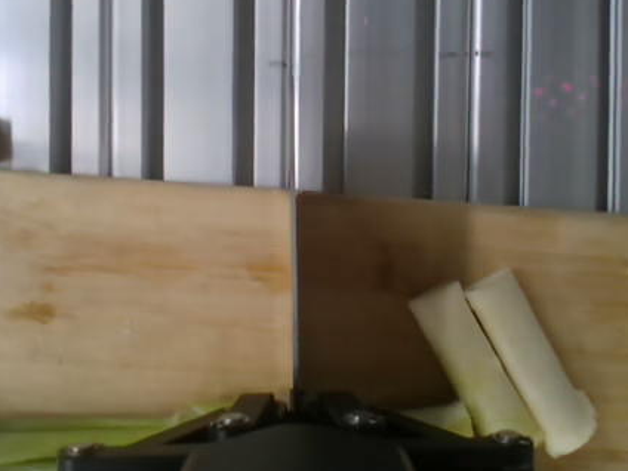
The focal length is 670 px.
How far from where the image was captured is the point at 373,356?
275 mm

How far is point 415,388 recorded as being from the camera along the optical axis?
276mm

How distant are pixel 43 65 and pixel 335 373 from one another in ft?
0.596

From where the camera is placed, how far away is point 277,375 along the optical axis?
0.907 feet

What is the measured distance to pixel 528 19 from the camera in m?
0.288

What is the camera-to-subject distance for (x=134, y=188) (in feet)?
0.898

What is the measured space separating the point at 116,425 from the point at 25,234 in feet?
0.283

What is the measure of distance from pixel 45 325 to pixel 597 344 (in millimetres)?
226

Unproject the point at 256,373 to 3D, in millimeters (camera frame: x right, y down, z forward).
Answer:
(-23, 57, 276)

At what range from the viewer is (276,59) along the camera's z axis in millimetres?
289

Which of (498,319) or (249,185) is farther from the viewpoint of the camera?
(249,185)

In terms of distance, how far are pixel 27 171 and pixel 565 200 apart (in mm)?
233

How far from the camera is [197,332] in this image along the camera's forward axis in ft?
0.904

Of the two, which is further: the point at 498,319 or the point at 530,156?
the point at 530,156

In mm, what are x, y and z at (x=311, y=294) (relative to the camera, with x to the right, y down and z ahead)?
(-1, 24, 274)

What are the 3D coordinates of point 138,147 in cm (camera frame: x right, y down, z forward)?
(-7.6, -3.8, 29.0)

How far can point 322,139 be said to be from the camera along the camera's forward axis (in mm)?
290

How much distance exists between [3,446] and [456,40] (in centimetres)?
25.0

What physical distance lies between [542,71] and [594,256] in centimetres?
8.2

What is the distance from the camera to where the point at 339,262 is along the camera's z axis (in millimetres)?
274

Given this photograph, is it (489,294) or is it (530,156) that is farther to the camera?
(530,156)
